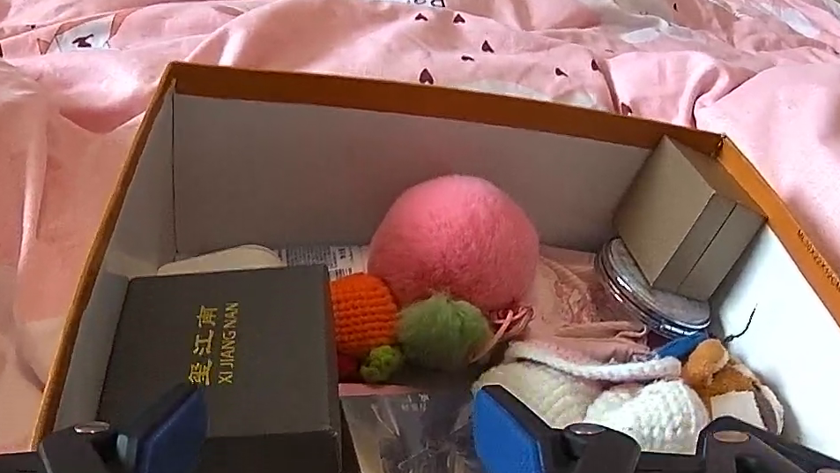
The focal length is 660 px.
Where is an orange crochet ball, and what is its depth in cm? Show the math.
Position in the image: (362, 305)
Opposite edges: (360, 273), (368, 352)
Size in pixels = sqrt((368 - 360)**2 + (352 - 273)**2) = 79 px
True size ~ 3.5 cm
Distance = focal length * true size / size in pixels = 660 * 3.5 / 79 = 29.2 cm
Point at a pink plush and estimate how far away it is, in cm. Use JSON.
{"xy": [460, 237], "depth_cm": 27.6}
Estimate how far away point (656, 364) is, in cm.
22.2
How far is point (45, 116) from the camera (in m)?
0.349
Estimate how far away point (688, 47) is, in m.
0.723
